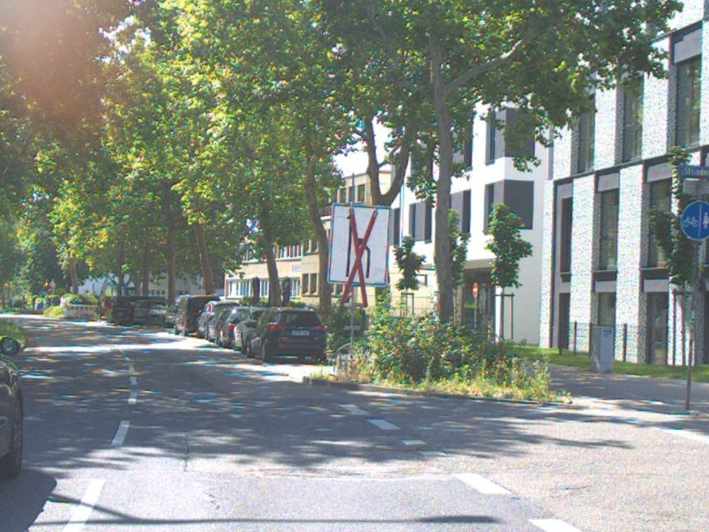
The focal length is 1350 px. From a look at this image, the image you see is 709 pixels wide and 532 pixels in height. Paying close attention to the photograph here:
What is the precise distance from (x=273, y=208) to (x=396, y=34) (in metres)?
27.3

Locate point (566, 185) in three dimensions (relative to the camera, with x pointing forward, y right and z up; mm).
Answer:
(53176, 8235, 2983)

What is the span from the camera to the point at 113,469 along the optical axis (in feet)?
41.5

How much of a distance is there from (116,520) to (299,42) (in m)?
26.3

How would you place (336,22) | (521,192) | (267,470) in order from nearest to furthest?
(267,470), (336,22), (521,192)

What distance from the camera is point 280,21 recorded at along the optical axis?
123 feet

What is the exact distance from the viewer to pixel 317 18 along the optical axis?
33.1 m

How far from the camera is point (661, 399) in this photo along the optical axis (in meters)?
23.4

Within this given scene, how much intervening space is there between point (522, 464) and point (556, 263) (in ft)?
134

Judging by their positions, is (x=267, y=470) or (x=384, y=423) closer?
(x=267, y=470)

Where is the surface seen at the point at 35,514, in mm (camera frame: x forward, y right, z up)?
(9913, -2388, -1771)

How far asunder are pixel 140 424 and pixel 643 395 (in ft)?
34.0

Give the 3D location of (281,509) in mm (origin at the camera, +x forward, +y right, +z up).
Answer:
(10250, -562, -1783)

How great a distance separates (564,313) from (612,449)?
3845cm

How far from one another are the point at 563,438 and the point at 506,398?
6396 millimetres

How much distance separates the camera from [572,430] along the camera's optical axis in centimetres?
1748

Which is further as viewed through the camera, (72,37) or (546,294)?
(546,294)

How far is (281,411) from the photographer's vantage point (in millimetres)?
19942

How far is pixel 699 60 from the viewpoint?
42614mm

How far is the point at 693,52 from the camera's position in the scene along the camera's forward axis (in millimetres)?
43247

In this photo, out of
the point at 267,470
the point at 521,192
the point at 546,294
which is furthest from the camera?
the point at 521,192

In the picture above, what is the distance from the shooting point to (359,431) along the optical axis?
1692 centimetres

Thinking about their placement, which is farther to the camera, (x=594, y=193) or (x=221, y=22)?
(x=594, y=193)
